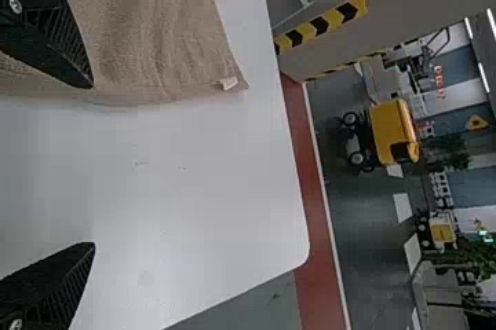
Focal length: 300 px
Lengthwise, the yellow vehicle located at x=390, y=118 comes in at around 0.74 meters.
